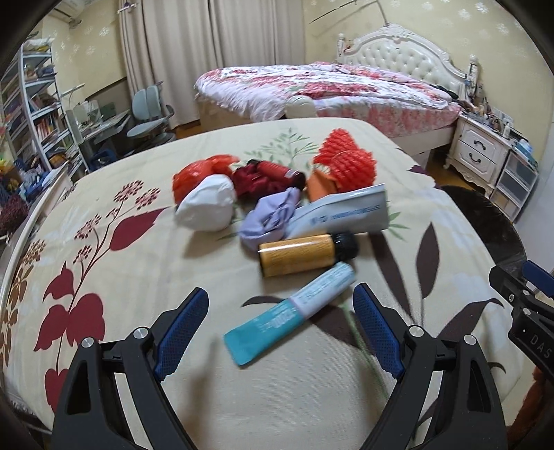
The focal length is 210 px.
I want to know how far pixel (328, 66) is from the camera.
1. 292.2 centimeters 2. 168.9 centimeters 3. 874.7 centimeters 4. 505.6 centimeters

2. 168.9 centimeters

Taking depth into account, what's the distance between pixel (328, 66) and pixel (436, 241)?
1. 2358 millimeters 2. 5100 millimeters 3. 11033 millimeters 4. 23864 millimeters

1. 2358 millimeters

